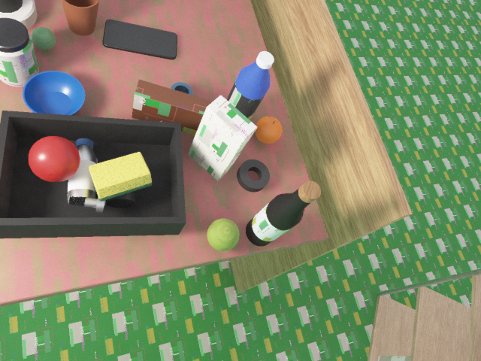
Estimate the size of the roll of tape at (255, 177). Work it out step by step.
Physical span: about 6.5 cm
Opposite edges: (242, 164), (264, 186)
Apparent span = sqrt((264 - 242)^2 + (186 - 164)^2) = 31 px
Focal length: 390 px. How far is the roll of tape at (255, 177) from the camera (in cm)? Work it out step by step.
Depth = focal length * physical span / apparent span = 390 * 6.5 / 31 = 81.8 cm
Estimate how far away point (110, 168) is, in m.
0.658
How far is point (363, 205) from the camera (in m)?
0.832
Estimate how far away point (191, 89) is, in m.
0.852
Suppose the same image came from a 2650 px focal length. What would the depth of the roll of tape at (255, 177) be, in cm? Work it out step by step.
Depth = focal length * physical span / apparent span = 2650 * 6.5 / 31 = 555.6 cm
